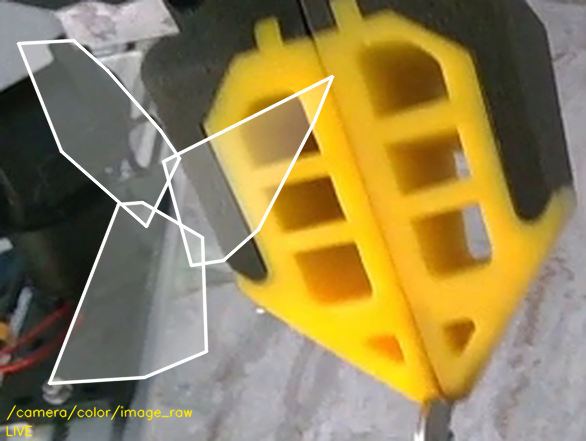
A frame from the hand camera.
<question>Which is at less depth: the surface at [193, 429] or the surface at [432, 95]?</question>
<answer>the surface at [432, 95]</answer>
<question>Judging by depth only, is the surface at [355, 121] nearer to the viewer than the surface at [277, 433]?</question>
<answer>yes</answer>
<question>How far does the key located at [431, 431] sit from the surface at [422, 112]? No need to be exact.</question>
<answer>roughly 2 inches</answer>
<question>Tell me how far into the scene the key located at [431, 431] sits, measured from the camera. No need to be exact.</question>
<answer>roughly 5 inches</answer>
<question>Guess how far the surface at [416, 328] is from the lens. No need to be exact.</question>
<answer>roughly 5 inches</answer>
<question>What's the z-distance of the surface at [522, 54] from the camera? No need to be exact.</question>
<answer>roughly 4 inches</answer>
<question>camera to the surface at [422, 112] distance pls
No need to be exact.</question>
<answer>roughly 4 inches</answer>
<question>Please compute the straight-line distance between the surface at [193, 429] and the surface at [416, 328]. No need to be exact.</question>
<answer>roughly 12 inches</answer>
